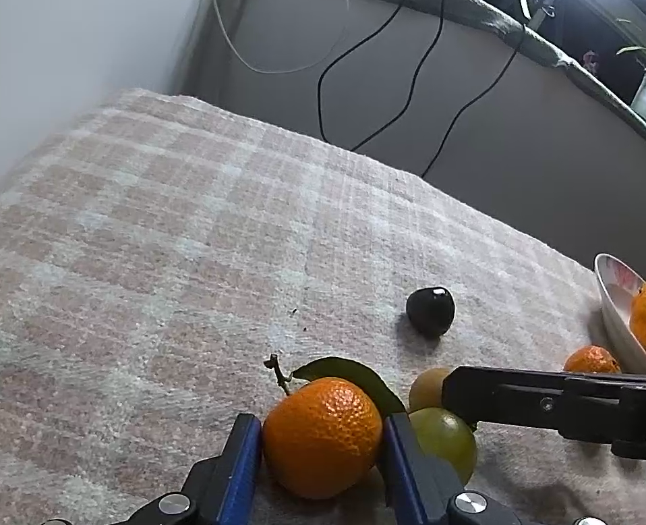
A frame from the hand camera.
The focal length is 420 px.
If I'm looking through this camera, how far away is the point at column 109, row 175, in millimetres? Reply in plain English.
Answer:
It's roughly 197 mm from the lens.
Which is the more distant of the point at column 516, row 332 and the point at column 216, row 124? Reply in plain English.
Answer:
That would be the point at column 216, row 124.
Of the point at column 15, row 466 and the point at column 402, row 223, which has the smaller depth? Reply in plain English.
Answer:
The point at column 15, row 466, it seems.
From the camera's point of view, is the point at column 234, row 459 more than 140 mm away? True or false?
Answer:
false
